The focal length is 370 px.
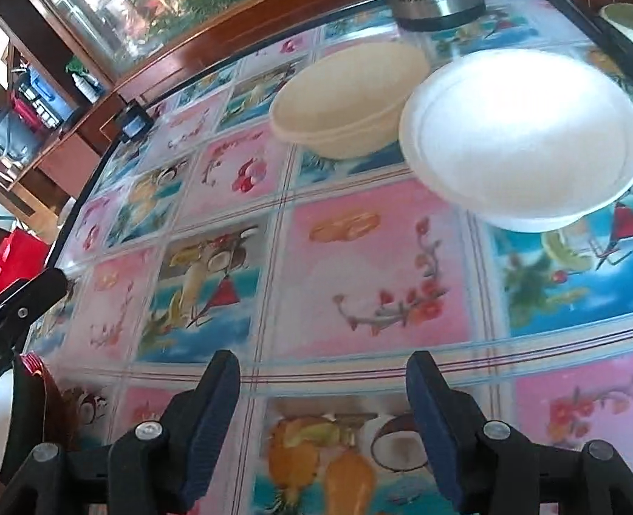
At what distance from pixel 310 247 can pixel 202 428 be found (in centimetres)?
19.7

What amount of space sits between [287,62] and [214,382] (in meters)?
0.499

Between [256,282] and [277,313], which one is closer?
[277,313]

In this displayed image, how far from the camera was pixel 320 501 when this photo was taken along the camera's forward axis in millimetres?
168

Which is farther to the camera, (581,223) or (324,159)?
(324,159)

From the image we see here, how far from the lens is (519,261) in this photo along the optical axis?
0.636ft

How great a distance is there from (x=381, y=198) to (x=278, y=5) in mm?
1113

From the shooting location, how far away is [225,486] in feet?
0.636

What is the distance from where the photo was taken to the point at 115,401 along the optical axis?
0.899ft

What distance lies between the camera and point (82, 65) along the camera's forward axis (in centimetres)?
118.4

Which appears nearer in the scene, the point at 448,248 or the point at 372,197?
the point at 448,248

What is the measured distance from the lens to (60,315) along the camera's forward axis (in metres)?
0.403

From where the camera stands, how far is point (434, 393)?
90 mm

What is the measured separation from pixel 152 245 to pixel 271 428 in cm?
24.8

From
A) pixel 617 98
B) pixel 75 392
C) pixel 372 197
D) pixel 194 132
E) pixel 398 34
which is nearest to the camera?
pixel 617 98

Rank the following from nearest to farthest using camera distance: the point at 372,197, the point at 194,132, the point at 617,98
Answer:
the point at 617,98 → the point at 372,197 → the point at 194,132

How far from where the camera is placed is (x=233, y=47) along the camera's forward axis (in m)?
1.175

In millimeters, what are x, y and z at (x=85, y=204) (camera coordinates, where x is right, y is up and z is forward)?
(-404, 93, 564)

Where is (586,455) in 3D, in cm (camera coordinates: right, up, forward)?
(6.0, -4.4, 5.9)

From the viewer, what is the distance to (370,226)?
25.7 cm

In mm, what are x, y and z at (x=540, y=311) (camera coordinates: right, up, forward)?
(120, -28, 173)

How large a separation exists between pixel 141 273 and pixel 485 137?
33.7 centimetres

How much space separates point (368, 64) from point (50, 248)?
0.868m
